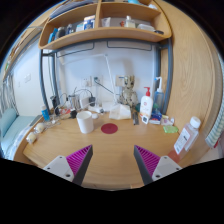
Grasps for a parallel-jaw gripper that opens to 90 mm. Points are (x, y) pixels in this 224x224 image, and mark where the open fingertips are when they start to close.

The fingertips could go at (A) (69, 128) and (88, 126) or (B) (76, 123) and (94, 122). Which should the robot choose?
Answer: B

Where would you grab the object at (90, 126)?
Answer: [[76, 124], [94, 121]]

